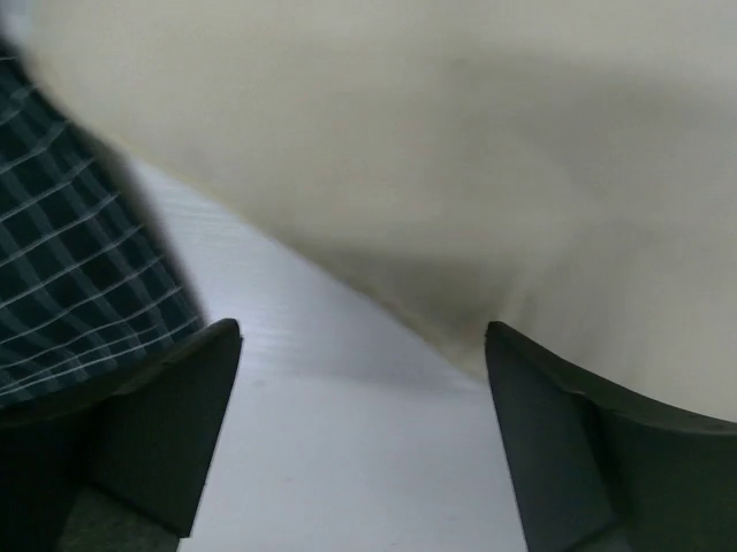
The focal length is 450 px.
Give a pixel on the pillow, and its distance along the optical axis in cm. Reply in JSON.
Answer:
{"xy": [484, 150], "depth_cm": 20.3}

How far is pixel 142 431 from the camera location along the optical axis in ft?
0.29

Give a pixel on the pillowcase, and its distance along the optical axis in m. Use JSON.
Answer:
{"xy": [62, 276], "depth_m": 0.202}

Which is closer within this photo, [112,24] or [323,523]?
[112,24]

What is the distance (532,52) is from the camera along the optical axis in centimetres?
19.3

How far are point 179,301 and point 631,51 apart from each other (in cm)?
23.5

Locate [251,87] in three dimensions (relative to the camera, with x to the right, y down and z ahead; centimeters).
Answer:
(-5.5, -7.9, 19.3)

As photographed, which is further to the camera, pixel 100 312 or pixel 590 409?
pixel 100 312

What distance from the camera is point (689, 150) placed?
208 mm

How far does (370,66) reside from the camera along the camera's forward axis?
0.19 m

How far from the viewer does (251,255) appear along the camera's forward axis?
0.21 meters

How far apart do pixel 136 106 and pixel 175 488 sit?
0.528ft

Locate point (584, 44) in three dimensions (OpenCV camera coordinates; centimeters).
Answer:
(8.9, -9.9, 19.3)

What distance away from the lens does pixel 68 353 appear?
21.8cm

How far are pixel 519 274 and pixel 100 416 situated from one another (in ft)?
0.61

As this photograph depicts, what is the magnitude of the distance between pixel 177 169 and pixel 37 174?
57 millimetres

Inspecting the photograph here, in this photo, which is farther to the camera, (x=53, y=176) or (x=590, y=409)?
(x=53, y=176)

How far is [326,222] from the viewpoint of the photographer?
8.29 inches

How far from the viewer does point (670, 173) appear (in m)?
0.21
